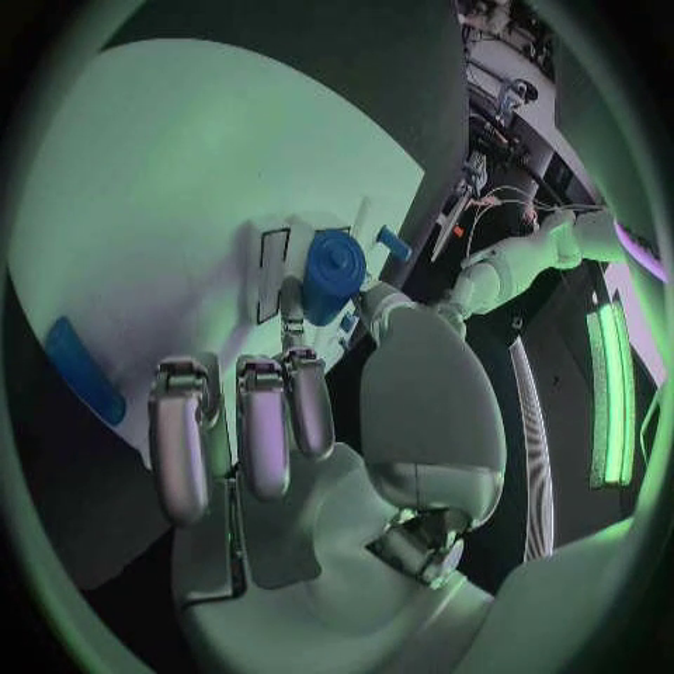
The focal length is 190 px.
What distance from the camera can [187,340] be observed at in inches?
3.73

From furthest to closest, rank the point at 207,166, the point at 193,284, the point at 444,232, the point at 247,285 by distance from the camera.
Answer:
the point at 444,232 > the point at 247,285 > the point at 193,284 > the point at 207,166

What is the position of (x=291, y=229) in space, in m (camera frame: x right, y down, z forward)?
(-0.023, -0.049, 0.100)

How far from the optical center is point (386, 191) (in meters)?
0.178

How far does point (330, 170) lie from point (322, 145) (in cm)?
1.8

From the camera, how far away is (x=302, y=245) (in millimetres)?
108

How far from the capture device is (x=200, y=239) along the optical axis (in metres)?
0.072

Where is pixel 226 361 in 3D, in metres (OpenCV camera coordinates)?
(-0.083, 0.015, 0.135)

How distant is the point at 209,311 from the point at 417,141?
257 millimetres

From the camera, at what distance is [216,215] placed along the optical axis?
73 millimetres

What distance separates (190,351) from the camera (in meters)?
0.100

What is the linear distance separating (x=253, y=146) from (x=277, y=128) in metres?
0.015

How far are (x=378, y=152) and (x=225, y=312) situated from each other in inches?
6.26

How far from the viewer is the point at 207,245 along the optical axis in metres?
0.077

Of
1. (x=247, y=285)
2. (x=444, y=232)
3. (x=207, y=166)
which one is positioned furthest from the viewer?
(x=444, y=232)

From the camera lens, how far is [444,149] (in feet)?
0.793

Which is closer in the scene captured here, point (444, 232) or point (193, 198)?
point (193, 198)

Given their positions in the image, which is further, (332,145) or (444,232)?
(444,232)

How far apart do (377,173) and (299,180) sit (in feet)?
0.299

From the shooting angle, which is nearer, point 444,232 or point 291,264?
point 291,264

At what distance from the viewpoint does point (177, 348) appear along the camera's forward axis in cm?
9.0

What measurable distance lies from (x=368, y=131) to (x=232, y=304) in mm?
141

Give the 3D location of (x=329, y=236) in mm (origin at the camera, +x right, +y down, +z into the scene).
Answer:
(-2, -49, 110)
